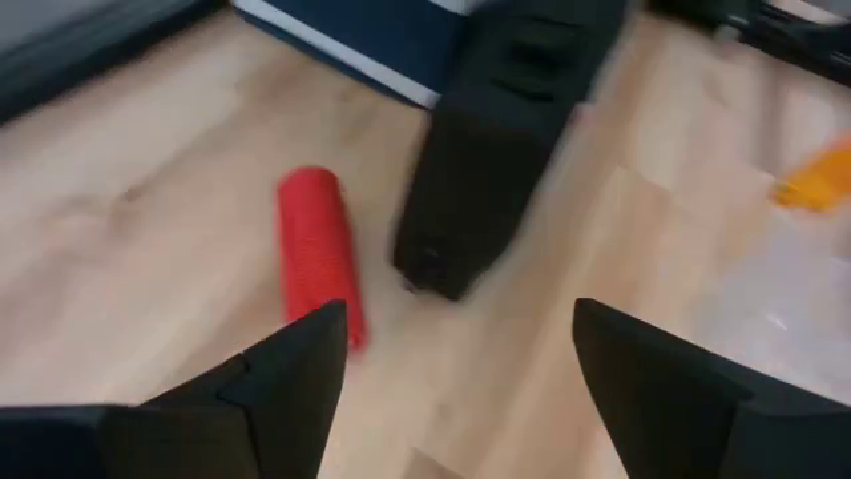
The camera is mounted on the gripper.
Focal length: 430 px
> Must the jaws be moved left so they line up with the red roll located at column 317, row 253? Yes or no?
Yes.
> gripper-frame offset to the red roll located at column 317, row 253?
Left 2.7 inches; down 1.0 inches; forward 4.4 inches.
